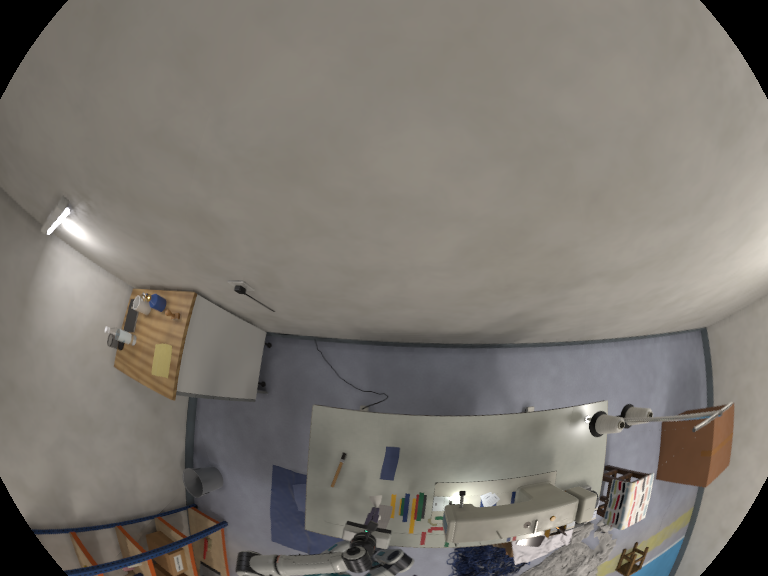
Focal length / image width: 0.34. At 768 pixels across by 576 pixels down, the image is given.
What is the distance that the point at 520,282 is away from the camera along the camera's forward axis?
0.701 m

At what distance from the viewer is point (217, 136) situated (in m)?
0.303

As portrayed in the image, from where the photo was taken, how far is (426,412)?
4.873ft

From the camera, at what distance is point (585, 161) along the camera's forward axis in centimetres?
28.7

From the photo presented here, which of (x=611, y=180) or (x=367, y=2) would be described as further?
(x=611, y=180)

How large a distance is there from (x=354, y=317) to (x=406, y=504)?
0.818 meters

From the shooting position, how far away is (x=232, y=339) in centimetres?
129.8

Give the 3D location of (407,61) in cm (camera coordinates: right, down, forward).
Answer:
(2.7, -25.7, 21.2)

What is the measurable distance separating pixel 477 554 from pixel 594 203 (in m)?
2.024

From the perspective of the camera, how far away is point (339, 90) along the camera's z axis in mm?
253

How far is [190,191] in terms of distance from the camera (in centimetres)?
41.6

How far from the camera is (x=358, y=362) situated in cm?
166.8

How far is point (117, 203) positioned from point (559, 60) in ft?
3.214

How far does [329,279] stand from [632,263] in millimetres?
949

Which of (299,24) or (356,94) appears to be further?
(356,94)

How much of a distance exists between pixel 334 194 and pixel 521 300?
0.730 meters

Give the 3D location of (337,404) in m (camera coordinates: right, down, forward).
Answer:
(-0.307, 0.770, 1.566)

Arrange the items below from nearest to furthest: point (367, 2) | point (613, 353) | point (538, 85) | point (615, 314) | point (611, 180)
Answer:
point (367, 2) → point (538, 85) → point (611, 180) → point (615, 314) → point (613, 353)

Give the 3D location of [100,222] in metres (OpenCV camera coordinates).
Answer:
(-0.985, -0.228, 0.478)

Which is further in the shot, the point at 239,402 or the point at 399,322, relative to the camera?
the point at 239,402

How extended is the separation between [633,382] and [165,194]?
282.7 cm

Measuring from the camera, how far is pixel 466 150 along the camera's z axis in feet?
1.071

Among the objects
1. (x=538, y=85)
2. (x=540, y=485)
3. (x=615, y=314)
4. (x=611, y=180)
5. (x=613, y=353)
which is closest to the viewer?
(x=538, y=85)
